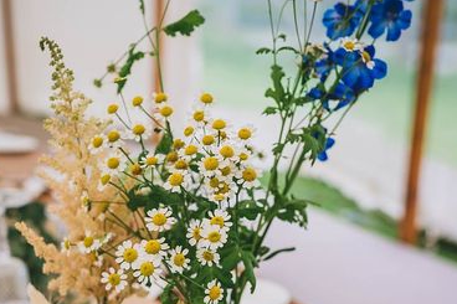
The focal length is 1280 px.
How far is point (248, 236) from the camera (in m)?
1.130
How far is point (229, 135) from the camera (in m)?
1.044
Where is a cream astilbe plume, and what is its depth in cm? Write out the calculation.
Location: (78, 195)
Opposite edges: (56, 44), (98, 302)
Apparent size = sqrt((98 - 56)^2 + (302 - 44)^2) = 261 px
Real size ≈ 23.4 cm
Depth = focal length * real size / apparent size = 1280 * 23.4 / 261 = 114.8 cm
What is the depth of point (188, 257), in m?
1.049
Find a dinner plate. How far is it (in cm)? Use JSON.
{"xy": [10, 143], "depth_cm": 302.4}
